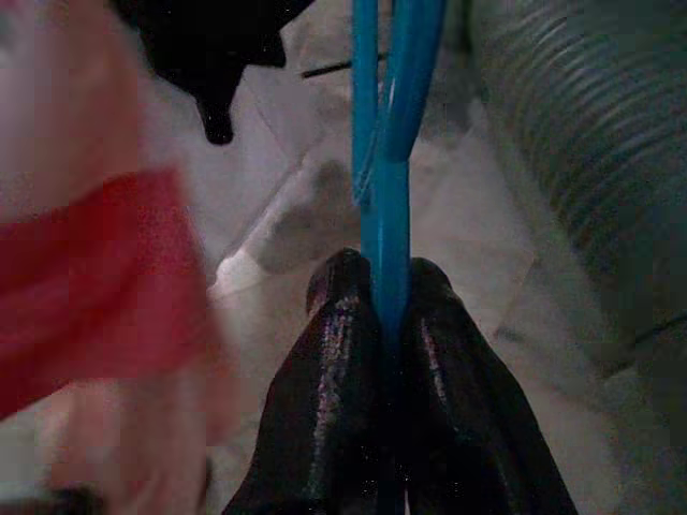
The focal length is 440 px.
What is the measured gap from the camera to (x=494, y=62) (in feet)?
1.74

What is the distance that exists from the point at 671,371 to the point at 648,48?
0.28 meters

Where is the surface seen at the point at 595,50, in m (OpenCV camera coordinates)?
(0.238, -0.193, 0.407)

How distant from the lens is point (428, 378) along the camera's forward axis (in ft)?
0.20

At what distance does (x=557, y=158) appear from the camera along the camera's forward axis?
43.4 centimetres

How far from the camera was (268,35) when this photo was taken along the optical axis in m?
0.53

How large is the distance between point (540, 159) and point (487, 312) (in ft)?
1.09

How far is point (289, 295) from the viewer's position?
78.2cm

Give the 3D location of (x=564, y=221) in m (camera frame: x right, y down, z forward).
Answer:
(0.229, -0.034, 0.448)

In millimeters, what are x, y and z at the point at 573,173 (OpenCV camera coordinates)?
(221, -78, 415)

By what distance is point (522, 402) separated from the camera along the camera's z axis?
6.2cm

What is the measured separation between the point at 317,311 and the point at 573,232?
432 mm

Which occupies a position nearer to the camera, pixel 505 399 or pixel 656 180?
pixel 505 399

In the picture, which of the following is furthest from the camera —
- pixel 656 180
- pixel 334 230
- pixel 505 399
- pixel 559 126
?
pixel 334 230

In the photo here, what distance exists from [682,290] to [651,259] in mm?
33

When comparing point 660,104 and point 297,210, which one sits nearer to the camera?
point 660,104

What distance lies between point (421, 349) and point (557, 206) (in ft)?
1.46

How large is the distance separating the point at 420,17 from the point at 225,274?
80.3cm

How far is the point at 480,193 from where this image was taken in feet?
2.74

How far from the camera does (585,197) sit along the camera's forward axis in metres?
0.40

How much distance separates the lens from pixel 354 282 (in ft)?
0.26

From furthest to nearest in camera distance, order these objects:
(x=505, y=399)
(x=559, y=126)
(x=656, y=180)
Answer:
(x=559, y=126)
(x=656, y=180)
(x=505, y=399)
